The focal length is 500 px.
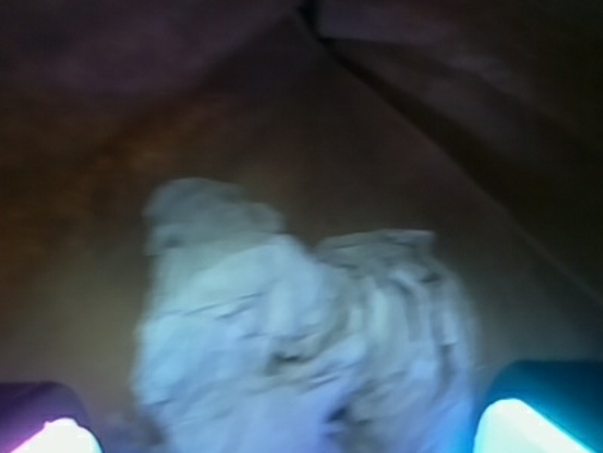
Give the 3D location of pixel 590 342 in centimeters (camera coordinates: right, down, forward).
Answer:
(5.6, 2.2, 9.7)

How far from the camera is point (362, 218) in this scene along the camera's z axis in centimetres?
10.6

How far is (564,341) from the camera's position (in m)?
0.097

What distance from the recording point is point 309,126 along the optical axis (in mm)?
111

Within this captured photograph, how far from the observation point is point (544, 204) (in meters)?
0.100

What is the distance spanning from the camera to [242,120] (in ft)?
0.358

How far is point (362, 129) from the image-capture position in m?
0.110

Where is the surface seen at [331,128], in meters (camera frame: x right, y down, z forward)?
(0.007, -0.021, 0.111)

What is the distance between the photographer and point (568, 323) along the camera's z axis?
9.8 cm

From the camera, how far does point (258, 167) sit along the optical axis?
0.362 feet

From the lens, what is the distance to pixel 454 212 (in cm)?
10.4
